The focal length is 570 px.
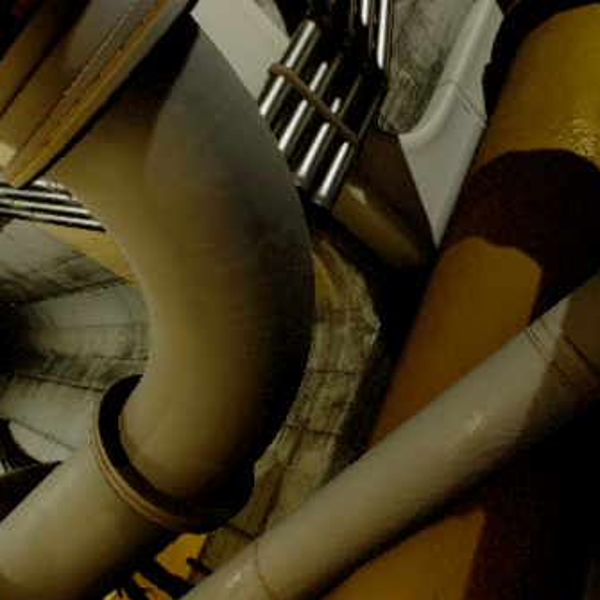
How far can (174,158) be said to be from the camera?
1296 mm

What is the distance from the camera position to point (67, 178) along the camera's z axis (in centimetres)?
135

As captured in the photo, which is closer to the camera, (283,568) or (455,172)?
(283,568)

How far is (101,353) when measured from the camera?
16.9 feet

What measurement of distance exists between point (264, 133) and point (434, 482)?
97 cm

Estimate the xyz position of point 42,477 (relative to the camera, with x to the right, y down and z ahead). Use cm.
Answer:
(-126, 89, 297)

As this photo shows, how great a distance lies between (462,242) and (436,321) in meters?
0.32

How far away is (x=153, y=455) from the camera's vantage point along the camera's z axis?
1877 millimetres

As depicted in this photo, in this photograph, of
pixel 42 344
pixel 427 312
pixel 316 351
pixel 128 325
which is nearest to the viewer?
pixel 427 312

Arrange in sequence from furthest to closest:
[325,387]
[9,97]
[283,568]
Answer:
[325,387]
[283,568]
[9,97]

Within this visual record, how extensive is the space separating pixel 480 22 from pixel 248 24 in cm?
136

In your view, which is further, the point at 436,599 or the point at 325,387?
the point at 325,387

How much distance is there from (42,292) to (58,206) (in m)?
3.04

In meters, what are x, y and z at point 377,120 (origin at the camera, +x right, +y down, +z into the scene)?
(0.33, -0.75, 2.41)

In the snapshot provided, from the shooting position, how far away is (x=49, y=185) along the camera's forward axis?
282 cm

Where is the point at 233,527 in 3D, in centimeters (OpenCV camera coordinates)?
(-27, 98, 247)

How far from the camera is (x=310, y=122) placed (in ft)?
6.65

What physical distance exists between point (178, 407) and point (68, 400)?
3.77m

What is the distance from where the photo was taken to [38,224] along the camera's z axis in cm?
384

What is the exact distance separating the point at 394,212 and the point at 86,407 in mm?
3374

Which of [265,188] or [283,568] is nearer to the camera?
[265,188]

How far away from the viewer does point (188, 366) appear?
5.48 feet

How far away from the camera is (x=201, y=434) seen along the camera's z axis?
1.79 meters
